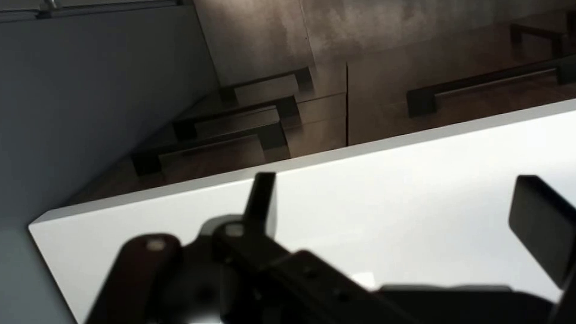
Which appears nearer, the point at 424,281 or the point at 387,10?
the point at 424,281

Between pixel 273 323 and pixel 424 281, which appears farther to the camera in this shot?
pixel 424 281

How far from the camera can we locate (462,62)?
2.547 feet

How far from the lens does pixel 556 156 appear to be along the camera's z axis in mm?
436

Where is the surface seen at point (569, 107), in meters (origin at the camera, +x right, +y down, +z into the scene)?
(0.290, -0.057, 0.435)

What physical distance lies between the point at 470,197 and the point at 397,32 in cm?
87.3

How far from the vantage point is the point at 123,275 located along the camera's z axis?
0.10 m

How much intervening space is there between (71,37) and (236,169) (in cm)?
38.9

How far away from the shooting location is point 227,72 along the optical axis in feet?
4.37

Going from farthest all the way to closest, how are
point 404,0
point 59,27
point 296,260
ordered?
point 404,0 > point 59,27 > point 296,260

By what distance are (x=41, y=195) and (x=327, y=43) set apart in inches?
35.09

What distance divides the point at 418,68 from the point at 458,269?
0.46m

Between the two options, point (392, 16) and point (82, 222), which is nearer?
point (82, 222)

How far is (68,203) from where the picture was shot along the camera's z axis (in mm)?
615

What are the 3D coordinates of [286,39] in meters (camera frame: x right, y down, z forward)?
(-0.004, -0.361, 1.271)

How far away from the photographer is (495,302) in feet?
0.30

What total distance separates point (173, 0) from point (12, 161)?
720mm

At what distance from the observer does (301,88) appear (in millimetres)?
945

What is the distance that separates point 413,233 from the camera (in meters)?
0.49

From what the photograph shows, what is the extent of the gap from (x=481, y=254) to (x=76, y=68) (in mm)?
646

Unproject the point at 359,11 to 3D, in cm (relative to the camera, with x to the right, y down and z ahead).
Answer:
(20.4, -42.7, 121.7)

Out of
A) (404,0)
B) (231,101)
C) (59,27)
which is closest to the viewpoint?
(59,27)

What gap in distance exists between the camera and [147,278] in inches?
3.86
